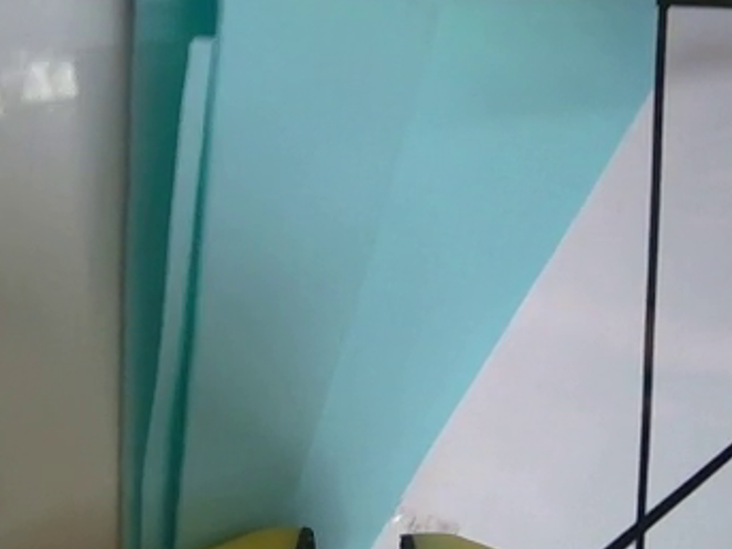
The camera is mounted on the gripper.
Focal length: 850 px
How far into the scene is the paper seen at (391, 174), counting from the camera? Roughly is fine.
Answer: 10 cm
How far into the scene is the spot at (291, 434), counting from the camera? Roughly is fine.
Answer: 10 cm
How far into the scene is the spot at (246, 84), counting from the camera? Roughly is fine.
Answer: 8 cm
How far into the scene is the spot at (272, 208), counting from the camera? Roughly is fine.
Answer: 9 cm
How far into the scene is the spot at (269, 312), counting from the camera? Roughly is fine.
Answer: 9 cm
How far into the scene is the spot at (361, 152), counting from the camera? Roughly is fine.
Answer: 10 cm
